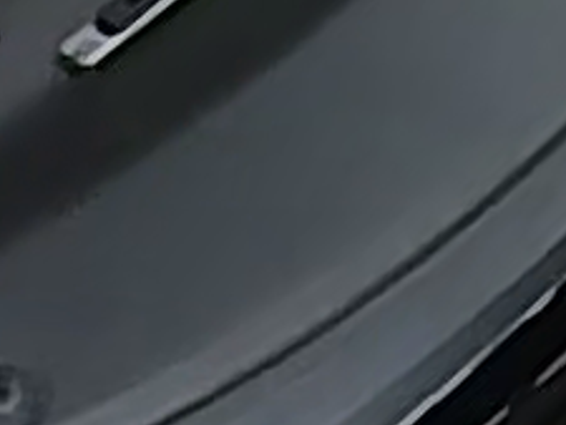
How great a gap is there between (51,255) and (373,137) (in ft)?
0.272

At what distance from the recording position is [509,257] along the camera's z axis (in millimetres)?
406

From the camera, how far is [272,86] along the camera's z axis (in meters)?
0.430

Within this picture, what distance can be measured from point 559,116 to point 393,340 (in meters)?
0.074

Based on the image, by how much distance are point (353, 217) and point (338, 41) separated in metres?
0.055

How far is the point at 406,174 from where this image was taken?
41.6 cm

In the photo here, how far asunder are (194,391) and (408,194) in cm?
7.3

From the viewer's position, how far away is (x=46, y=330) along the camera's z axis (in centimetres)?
37.5

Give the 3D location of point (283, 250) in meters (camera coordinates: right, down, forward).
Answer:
(0.000, 0.008, 0.400)

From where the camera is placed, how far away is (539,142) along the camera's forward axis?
0.423 metres

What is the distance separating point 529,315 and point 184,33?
0.417ft

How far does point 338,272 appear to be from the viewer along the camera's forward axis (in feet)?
1.305

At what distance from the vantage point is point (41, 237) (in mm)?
391

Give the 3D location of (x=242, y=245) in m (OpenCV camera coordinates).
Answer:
(-0.009, 0.007, 0.400)

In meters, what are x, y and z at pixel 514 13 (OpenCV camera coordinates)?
(0.057, -0.049, 0.448)

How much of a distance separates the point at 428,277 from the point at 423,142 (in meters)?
0.038

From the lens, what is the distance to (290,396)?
38.0 cm

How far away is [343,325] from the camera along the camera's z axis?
0.391 m
